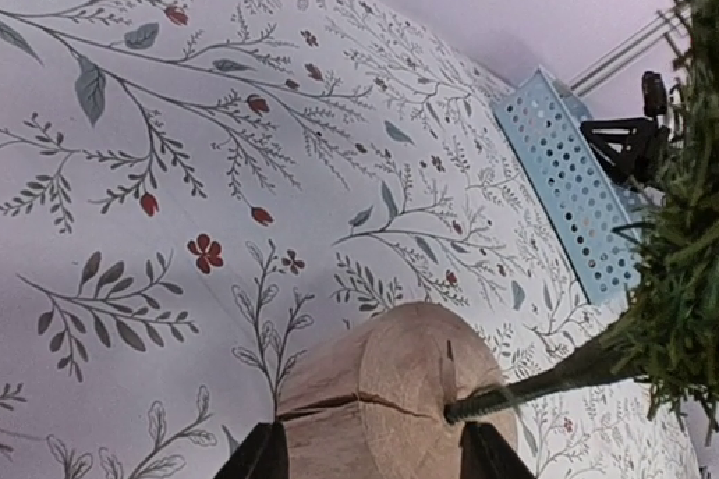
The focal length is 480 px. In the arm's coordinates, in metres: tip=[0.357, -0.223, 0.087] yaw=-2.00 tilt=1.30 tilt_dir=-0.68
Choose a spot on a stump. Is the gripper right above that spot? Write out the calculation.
Stump: at (372, 446)
Going straight down, the gripper lands at: (209, 476)
Offset right in the picture ~ 0.031 m
Offset up in the picture ~ 0.012 m
Picture right, in the arm's axes = (cos(yaw), sin(yaw)) = (cos(-2.00), sin(-2.00)) = (-0.416, -0.909)
Picture up, in the arm's axes = (-sin(yaw), cos(yaw)) = (0.909, -0.416)
Move = offset right * picture right + offset up * picture up = 0.031 * (-0.416, -0.909) + 0.012 * (0.909, -0.416) = (-0.002, -0.033) m
Goal = tip + move = (0.357, -0.223) + (-0.002, -0.033) = (0.355, -0.256) m
Length of the move = sqrt((-0.002)**2 + (-0.033)**2) = 0.033 m
Lined up (within 0.02 m)? 0.033 >= 0.02, so no
